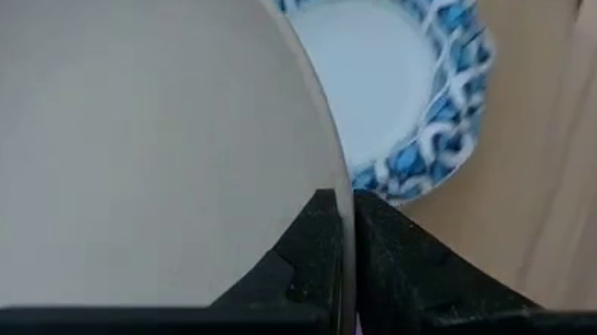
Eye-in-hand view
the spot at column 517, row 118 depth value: 31.4 centimeters
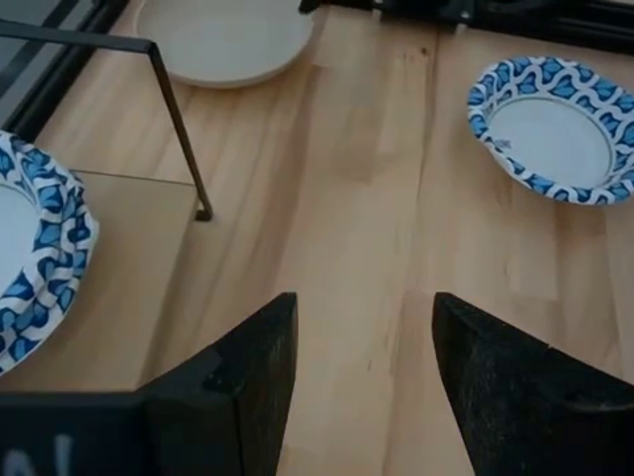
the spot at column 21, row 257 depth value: 30.9 centimeters
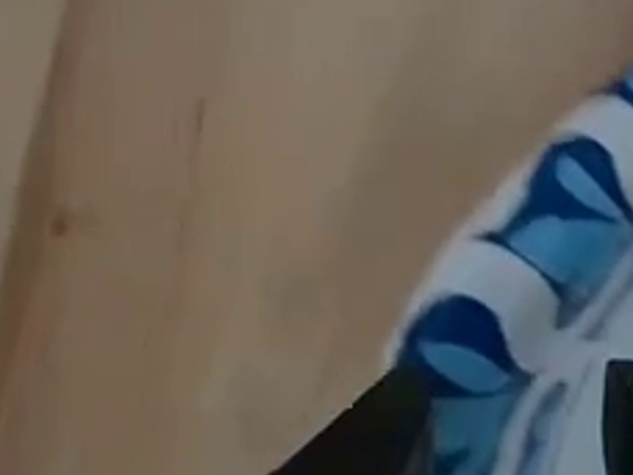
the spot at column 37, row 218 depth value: 19.3 centimeters
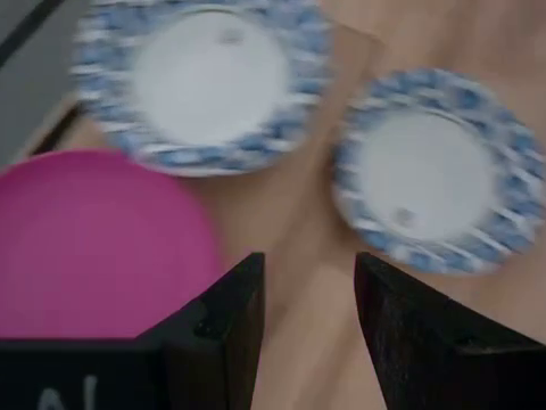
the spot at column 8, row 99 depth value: 127.1 centimeters
